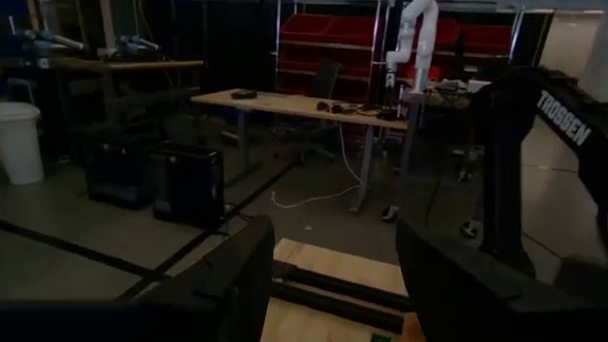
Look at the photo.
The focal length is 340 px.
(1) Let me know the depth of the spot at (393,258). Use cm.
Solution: 217
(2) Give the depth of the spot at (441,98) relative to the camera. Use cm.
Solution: 230
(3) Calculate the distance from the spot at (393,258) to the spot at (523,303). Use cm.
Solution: 224
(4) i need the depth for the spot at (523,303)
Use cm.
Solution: 6
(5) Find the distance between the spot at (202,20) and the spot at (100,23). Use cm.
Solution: 119
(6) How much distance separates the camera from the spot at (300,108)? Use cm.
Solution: 276
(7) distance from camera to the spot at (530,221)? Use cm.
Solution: 284
